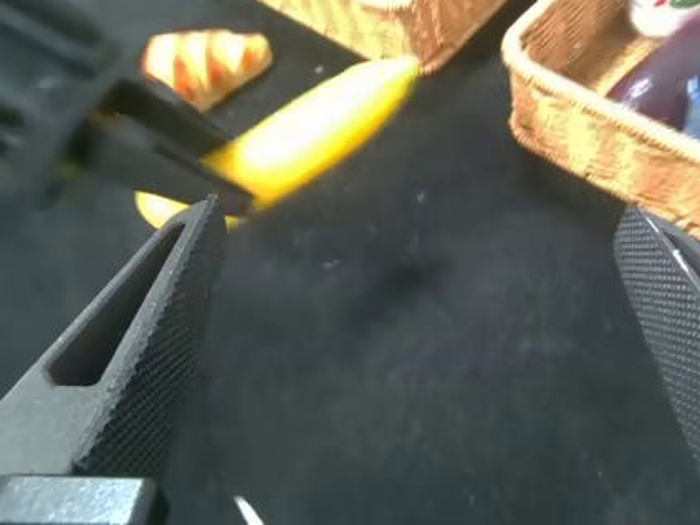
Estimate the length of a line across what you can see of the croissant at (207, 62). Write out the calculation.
Actual size ≈ 6.2 cm
Edges: (205, 30), (211, 106)
Size in the image = √((211 − 205)² + (106 − 30)²) = 76 px
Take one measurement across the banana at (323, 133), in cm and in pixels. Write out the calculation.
Actual size ≈ 3.8 cm
Edges: (299, 96), (340, 160)
Size in the image = √((340 − 299)² + (160 − 96)²) = 76 px
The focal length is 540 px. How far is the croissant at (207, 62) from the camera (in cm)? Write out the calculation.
Distance = focal length × actual size / size in the image = 540 × 6.2 / 76 = 44.1 cm
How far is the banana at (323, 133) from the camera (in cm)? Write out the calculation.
Distance = focal length × actual size / size in the image = 540 × 3.8 / 76 = 27.0 cm
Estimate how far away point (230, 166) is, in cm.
25.7
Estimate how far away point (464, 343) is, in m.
0.303
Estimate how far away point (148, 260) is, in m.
0.102
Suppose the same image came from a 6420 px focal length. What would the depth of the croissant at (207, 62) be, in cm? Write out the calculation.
Distance = focal length × actual size / size in the image = 6420 × 6.2 / 76 = 523.7 cm
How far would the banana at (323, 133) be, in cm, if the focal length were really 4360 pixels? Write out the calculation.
Distance = focal length × actual size / size in the image = 4360 × 3.8 / 76 = 218.0 cm
